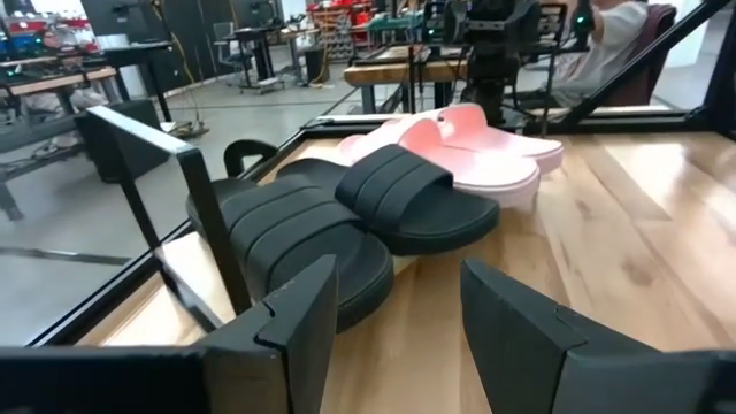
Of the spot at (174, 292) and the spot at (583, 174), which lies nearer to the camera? The spot at (174, 292)
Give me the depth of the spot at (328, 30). Approx. 540.6 centimeters
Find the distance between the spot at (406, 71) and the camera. Approx. 161.0 centimeters
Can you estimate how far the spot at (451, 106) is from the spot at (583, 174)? Approx. 21.2 centimeters
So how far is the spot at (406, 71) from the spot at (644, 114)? Approx. 108.4 centimeters
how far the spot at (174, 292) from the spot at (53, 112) Approx. 359.1 centimeters
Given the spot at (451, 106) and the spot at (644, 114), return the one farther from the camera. The spot at (644, 114)
